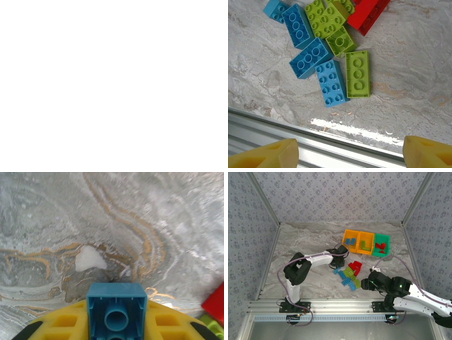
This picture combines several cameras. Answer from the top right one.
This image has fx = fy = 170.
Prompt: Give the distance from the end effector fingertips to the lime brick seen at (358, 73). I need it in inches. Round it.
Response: 6 in

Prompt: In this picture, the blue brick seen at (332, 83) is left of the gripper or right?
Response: left

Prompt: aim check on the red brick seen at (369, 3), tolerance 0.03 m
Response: no

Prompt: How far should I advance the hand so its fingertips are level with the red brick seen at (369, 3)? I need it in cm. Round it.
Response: 16 cm

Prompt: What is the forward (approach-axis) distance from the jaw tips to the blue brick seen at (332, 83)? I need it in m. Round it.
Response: 0.14 m

